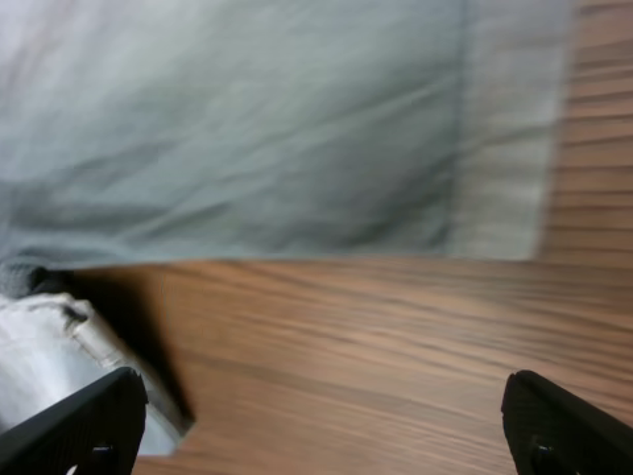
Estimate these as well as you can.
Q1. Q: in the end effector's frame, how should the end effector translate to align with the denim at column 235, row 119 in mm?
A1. left by 44 mm / up by 36 mm

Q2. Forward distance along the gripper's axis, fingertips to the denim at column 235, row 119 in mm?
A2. 142 mm

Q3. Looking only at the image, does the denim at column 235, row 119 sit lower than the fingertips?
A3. no

